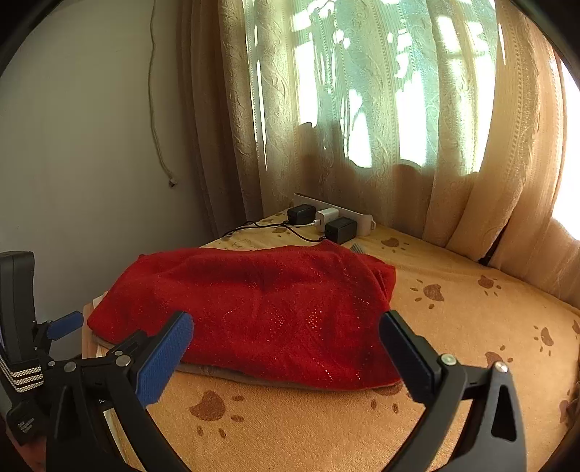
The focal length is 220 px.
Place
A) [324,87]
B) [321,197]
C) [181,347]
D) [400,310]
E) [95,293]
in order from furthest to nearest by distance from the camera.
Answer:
[95,293] > [321,197] > [324,87] > [400,310] > [181,347]

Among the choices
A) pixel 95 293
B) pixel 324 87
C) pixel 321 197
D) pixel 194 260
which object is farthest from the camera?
pixel 95 293

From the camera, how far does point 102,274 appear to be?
0.820 m

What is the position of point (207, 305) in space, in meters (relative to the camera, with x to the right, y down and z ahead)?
(-0.102, 0.076, 0.274)

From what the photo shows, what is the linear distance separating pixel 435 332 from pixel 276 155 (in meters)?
0.579

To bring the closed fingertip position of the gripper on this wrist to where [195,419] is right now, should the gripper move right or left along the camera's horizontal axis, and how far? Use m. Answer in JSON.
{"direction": "left", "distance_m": 0.098}

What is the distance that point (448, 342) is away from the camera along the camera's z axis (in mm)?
217

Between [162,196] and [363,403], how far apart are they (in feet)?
3.528

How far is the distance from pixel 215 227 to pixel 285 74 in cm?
76.9

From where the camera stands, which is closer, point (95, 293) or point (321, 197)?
point (321, 197)

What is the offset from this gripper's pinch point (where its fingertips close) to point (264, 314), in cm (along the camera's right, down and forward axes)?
(-2.5, 4.3, 12.7)

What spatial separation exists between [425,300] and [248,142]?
696 millimetres

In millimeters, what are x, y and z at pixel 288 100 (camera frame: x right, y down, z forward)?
(9, -419, 537)

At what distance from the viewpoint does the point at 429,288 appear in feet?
1.023

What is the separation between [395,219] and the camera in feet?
1.610

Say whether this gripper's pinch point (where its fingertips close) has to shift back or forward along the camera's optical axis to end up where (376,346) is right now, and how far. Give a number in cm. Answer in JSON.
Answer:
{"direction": "forward", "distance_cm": 6.9}

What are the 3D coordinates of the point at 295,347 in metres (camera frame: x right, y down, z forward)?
(0.011, 0.104, 0.216)

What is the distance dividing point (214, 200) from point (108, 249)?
58.5cm

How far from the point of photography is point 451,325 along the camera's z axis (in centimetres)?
23.9

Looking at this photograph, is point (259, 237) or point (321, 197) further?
point (321, 197)

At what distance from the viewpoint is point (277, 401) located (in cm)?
19.4

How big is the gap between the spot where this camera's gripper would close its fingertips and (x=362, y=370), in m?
0.131

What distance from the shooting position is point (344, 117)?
44.8 centimetres

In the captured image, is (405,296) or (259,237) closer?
(405,296)

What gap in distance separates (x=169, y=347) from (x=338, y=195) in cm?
57.7

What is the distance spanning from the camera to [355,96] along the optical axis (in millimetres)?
377

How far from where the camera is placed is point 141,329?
24.6cm
